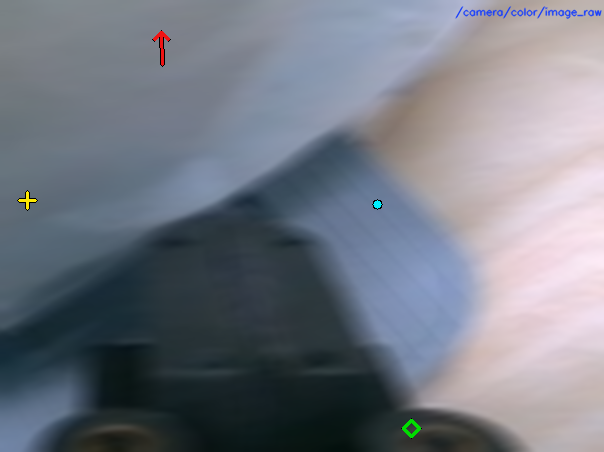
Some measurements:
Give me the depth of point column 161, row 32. 7.1 centimeters
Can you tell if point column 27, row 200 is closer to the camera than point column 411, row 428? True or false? false
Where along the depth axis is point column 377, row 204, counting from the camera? 12.6 centimeters
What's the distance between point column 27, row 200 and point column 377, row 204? 5.3 centimeters
